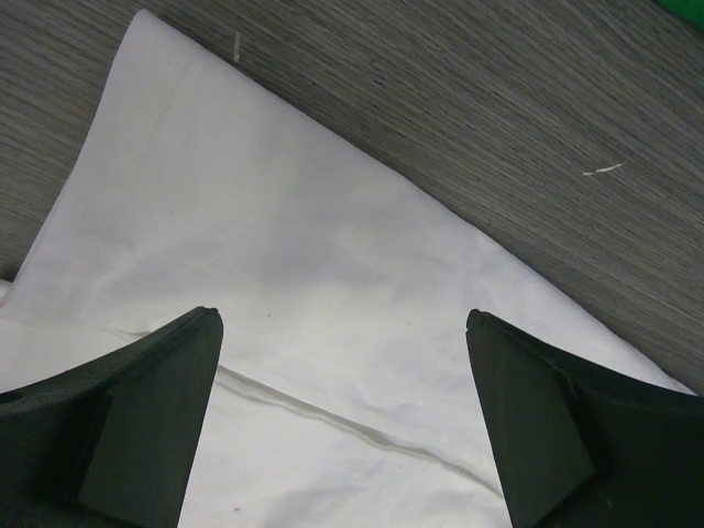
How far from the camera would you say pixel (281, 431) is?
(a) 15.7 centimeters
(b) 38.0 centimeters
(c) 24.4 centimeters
(c) 24.4 centimeters
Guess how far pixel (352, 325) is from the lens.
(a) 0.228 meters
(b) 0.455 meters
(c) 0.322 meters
(a) 0.228 meters
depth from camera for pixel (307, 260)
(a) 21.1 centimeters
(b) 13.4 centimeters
(a) 21.1 centimeters
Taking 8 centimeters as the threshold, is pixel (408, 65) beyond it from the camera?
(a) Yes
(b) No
(a) Yes
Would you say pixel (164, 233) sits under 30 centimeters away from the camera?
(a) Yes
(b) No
(a) Yes
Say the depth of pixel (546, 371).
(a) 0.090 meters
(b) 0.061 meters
(a) 0.090 meters
